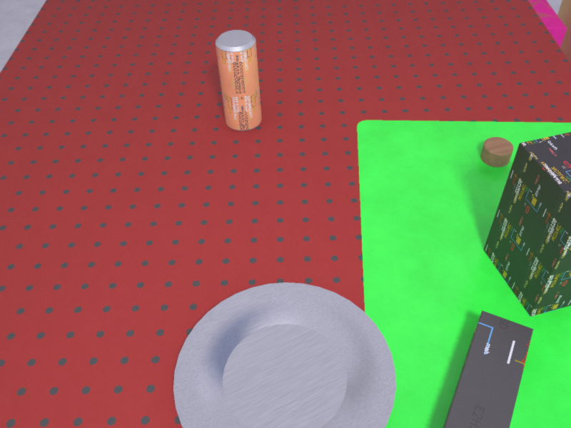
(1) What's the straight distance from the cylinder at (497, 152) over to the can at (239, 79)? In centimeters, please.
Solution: 35
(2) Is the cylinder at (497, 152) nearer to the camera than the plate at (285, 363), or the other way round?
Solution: plate
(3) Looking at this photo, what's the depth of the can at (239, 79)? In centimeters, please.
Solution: 75
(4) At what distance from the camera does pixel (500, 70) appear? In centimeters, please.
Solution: 91
